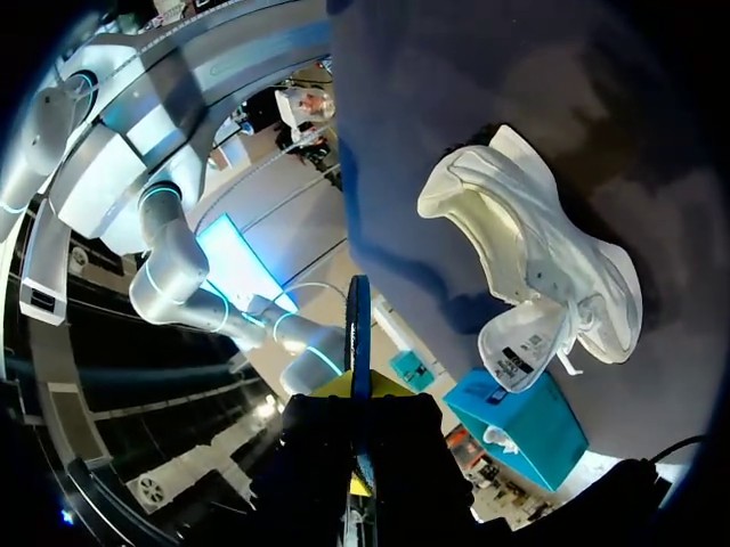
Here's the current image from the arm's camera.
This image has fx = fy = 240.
Using depth, how far is pixel (243, 234) from pixel (323, 230)?
(A) 0.44 meters
(B) 0.83 meters

B

Using depth, how far is pixel (252, 140) from pixel (181, 394)?
(A) 8.16 meters
(B) 13.22 meters
(C) 5.03 meters

C

Using depth, how far is pixel (241, 132) from pixel (324, 295)?
(A) 3.57 meters
(B) 2.14 meters
(C) 1.28 meters

B

